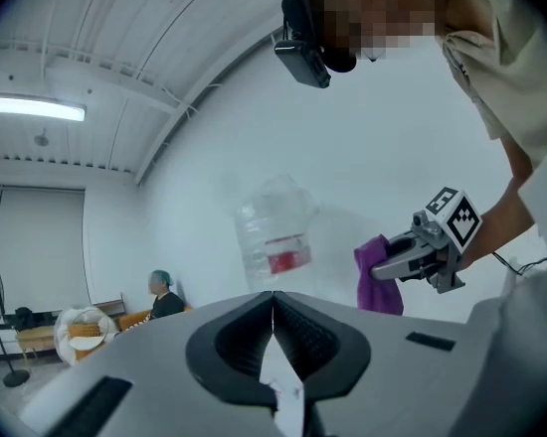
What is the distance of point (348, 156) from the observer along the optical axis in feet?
2.096

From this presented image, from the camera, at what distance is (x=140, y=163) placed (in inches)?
84.63

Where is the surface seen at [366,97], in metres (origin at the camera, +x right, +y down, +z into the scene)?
(0.469, -0.605, 0.561)

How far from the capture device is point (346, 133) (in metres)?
0.635

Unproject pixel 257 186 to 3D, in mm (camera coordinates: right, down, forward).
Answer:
(-103, -203, 926)

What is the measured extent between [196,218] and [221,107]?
3.421 ft

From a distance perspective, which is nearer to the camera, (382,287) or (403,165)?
(382,287)

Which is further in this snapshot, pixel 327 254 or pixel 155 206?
pixel 155 206

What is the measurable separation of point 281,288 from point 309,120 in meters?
0.830

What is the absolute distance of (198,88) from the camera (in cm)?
111.3

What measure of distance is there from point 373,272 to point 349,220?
1.537 feet

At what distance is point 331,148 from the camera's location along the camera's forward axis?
0.679m

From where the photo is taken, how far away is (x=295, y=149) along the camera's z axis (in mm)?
780

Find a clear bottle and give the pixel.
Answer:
[275, 231]

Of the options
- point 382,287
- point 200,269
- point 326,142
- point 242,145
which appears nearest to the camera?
point 382,287

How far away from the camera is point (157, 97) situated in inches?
41.86

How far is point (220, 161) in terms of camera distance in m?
1.118

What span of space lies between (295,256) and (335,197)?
36.5 centimetres
